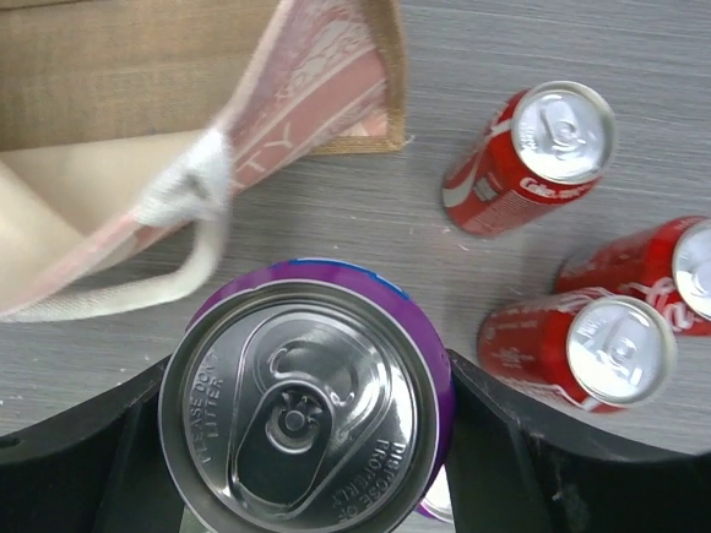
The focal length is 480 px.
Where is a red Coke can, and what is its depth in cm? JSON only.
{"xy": [591, 349], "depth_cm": 23.1}
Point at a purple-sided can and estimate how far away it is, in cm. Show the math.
Location: (308, 397)
Edge pixels: (182, 342), (433, 480)
Size in the image = √((433 − 182)² + (480 − 342)²) = 286 px
True size ≈ 5.8 cm
Distance = focal length × true size / size in the image = 480 × 5.8 / 286 = 9.7 cm
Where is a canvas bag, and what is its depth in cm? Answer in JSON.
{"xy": [76, 159], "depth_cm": 33.8}
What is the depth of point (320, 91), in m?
0.213
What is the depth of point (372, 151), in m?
0.350
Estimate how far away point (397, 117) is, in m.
0.345
